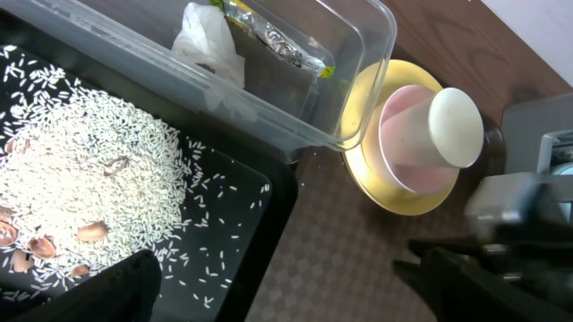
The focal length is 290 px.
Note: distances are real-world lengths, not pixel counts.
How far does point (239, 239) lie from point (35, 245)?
0.505 ft

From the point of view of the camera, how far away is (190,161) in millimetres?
263

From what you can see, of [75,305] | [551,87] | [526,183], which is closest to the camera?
[75,305]

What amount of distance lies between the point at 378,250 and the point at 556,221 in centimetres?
19.5

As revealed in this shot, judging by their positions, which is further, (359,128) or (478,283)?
(359,128)

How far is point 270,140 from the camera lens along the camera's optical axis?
269 mm

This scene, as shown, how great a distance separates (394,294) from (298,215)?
0.16m

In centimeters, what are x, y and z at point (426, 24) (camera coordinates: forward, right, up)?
(40.9, 19.6, 19.5)

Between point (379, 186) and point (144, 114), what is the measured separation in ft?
0.81

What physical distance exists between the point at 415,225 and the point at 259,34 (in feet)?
0.94

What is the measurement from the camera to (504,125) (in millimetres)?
450

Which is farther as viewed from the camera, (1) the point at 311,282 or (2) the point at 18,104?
(1) the point at 311,282

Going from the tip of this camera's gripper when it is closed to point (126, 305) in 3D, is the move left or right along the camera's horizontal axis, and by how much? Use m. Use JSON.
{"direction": "left", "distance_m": 0.044}

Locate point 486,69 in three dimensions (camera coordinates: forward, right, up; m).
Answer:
(0.453, 0.312, 0.146)

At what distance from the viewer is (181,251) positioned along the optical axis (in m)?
0.25

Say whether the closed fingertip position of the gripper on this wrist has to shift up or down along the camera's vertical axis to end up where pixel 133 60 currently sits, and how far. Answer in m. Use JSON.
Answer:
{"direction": "up", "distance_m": 0.102}

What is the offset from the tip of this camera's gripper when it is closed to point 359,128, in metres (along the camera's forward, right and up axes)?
(0.123, 0.054, 0.059)

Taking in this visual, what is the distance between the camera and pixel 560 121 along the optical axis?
391 mm

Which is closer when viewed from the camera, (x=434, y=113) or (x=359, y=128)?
(x=359, y=128)

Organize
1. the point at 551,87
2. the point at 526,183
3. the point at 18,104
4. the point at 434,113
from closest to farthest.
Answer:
the point at 526,183
the point at 18,104
the point at 434,113
the point at 551,87

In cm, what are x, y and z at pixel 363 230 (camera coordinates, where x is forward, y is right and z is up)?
(32.8, 8.4, -7.7)

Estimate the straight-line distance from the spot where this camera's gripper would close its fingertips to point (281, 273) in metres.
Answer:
0.20

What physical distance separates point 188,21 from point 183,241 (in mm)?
191

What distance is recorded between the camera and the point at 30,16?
18.7 cm

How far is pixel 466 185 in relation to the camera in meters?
0.40

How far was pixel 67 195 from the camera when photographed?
22.3 centimetres

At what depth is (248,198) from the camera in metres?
0.28
